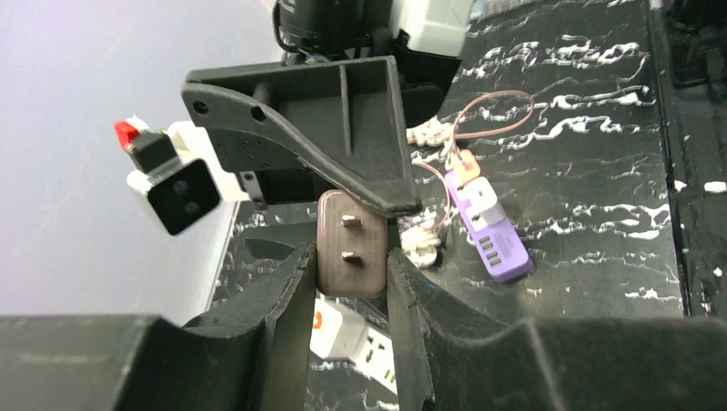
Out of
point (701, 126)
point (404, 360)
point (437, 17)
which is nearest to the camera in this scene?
point (404, 360)

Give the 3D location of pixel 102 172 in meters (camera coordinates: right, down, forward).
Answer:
(-0.416, -0.060, 0.600)

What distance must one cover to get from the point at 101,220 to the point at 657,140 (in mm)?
788

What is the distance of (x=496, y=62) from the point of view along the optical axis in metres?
0.579

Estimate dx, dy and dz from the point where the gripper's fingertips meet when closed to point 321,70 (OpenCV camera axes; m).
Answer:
(-0.014, -0.081, 0.020)

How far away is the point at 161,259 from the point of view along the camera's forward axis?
67.5 cm

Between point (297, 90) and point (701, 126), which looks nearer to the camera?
point (297, 90)

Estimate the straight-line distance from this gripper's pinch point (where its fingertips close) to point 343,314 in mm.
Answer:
321

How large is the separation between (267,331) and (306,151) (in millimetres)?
94

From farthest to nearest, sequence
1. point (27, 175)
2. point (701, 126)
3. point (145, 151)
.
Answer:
point (27, 175)
point (701, 126)
point (145, 151)

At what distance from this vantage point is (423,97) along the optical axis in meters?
0.285

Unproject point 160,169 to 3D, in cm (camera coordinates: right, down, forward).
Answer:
(-11.4, -2.3, 21.4)

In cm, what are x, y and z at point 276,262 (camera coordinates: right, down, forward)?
(-14.2, 9.5, 65.9)

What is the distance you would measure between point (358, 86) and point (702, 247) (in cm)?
40.6

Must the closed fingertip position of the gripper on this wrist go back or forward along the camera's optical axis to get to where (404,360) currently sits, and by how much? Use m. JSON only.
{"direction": "back", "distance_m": 0.054}

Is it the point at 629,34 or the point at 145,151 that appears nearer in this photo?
the point at 145,151

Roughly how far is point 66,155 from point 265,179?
509 mm

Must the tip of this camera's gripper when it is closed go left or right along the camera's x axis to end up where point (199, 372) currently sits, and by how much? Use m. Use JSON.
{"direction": "left", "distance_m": 0.018}

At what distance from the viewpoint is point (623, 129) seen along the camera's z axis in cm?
44.4

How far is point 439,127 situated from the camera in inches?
21.63

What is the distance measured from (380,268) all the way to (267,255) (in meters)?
0.124

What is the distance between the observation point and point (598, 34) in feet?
1.667

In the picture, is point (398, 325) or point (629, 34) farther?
point (629, 34)

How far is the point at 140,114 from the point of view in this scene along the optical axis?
0.654 meters

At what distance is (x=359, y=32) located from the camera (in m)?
0.253

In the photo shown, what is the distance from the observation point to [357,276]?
138mm

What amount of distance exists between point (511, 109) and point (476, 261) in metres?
0.231
